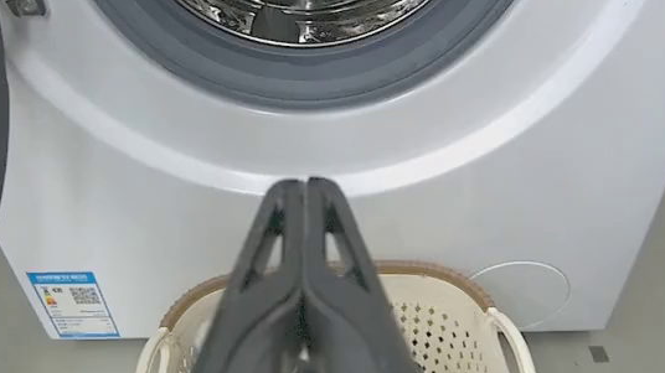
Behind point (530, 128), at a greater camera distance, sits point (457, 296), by 9 cm.
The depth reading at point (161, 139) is 51 cm.
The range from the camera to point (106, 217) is 54 cm.
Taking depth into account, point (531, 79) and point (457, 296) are 21 cm apart.
